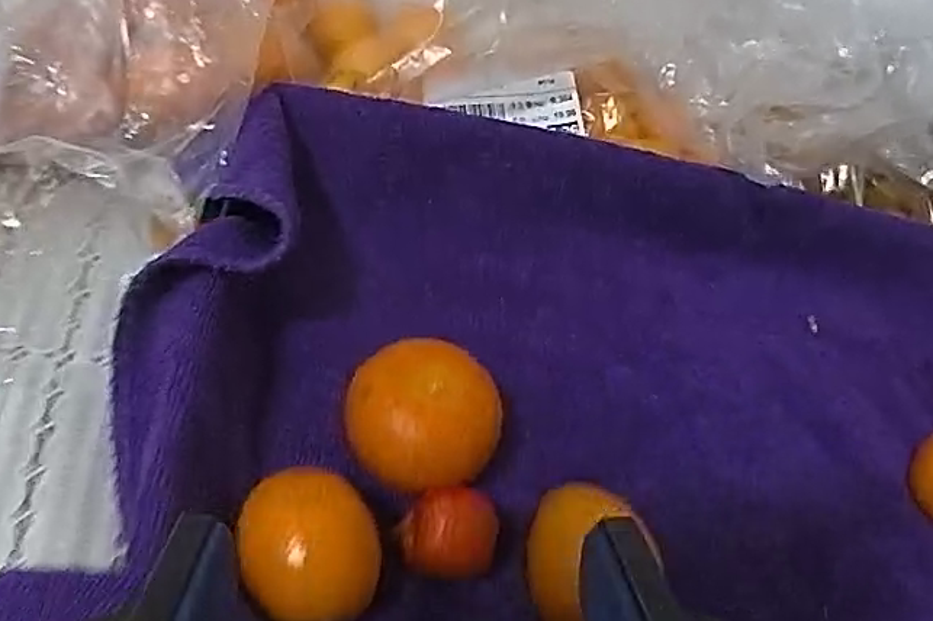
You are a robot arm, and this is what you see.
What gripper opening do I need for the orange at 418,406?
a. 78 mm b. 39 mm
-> b
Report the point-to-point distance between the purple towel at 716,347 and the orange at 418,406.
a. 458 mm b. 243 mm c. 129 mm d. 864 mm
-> c
